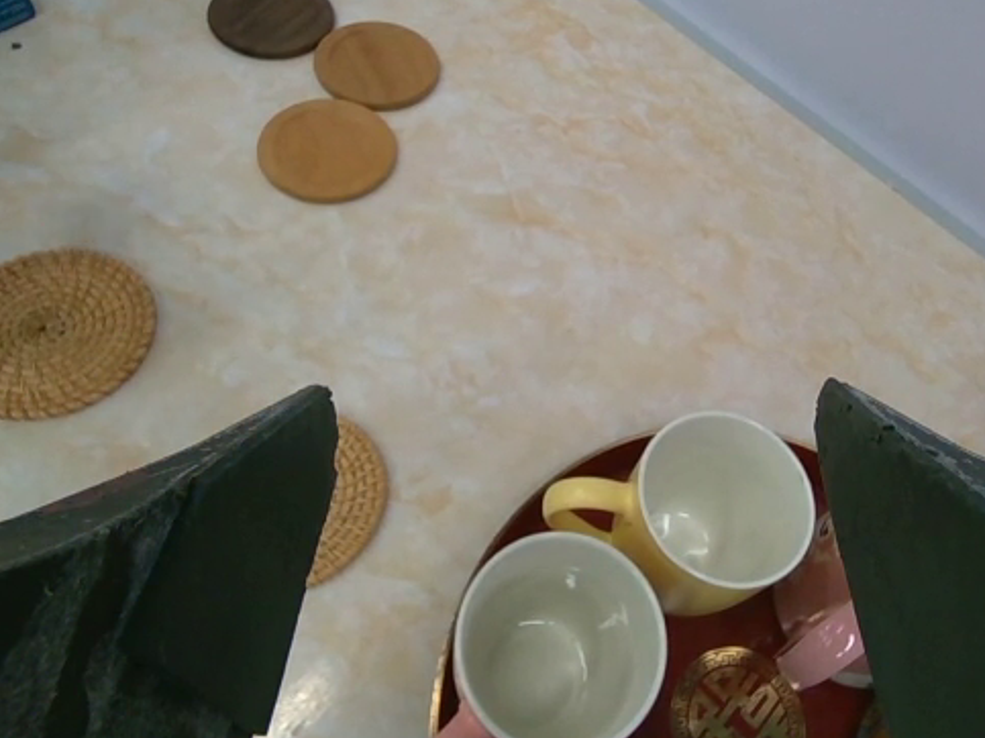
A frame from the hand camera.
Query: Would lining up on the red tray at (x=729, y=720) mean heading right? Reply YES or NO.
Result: YES.
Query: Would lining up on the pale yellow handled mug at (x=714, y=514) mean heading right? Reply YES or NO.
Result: YES.
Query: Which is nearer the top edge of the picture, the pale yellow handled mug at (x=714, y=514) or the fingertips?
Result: The fingertips.
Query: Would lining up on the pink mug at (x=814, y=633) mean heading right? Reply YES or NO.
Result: YES.
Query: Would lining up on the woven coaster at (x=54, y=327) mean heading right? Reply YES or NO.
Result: NO.
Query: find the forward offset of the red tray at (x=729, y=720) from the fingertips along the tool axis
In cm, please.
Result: 1.2 centimetres.
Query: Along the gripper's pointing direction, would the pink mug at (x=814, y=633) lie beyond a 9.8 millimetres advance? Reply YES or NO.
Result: YES.
